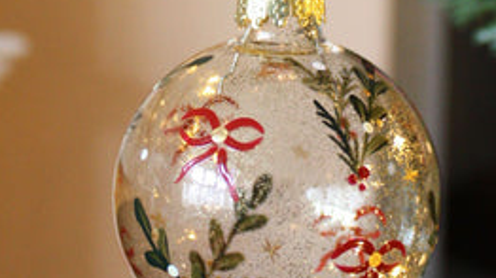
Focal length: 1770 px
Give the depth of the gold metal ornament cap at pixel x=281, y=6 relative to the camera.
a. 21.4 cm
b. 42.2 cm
b. 42.2 cm

